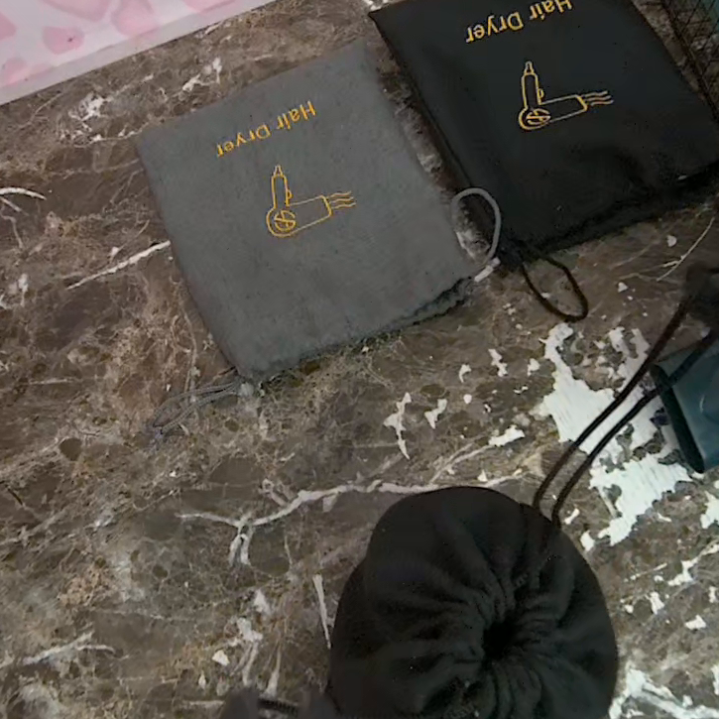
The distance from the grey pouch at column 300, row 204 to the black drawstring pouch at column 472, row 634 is 36.1cm.
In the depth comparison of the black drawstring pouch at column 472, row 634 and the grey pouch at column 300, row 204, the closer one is the black drawstring pouch.
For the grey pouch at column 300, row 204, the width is 20.3cm.
